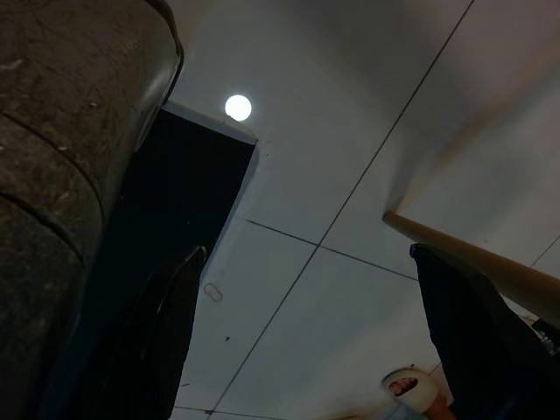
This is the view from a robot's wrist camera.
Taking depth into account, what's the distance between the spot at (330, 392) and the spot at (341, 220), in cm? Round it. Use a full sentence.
The distance of the spot at (330, 392) from the spot at (341, 220) is about 46 cm.
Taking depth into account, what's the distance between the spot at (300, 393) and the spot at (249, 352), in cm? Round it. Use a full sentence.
The distance of the spot at (300, 393) from the spot at (249, 352) is about 18 cm.
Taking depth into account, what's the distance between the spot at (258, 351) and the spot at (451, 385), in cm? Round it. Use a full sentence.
The distance of the spot at (258, 351) from the spot at (451, 385) is about 71 cm.
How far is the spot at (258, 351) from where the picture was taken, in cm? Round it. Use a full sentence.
Looking through the camera, the spot at (258, 351) is about 74 cm away.
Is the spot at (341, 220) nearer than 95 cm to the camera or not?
yes
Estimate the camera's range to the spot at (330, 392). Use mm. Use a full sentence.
The estimated depth of the spot at (330, 392) from the camera is 828 mm.
